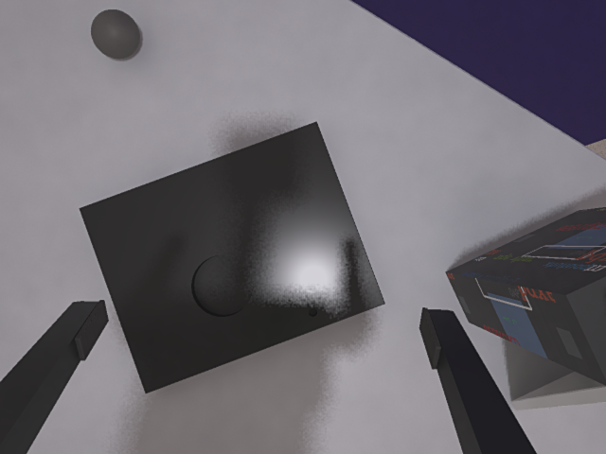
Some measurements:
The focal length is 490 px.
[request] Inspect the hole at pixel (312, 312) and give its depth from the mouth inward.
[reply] 0.7 centimetres.
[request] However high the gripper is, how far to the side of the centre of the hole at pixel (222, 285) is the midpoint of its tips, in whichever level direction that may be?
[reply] 4.2 centimetres.
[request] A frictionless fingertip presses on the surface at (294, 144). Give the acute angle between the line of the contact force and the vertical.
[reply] 0 deg.
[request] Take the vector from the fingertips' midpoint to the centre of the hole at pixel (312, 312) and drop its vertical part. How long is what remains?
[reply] 3.2 centimetres.
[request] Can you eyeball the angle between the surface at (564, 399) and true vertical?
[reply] 0 deg.
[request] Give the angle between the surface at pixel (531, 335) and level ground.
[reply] 90 deg.
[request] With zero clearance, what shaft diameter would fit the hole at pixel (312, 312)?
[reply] 0.6 centimetres.
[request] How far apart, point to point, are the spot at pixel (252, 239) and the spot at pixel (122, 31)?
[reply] 15.5 centimetres.
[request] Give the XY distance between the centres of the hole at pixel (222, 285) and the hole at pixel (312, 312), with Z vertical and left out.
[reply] 6.1 centimetres.
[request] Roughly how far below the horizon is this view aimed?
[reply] 88 deg.
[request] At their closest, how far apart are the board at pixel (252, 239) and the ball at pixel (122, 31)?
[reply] 8.4 centimetres.
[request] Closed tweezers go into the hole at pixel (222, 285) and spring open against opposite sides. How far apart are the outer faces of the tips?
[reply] 4.0 centimetres.
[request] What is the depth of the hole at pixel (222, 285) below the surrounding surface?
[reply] 0.9 centimetres.
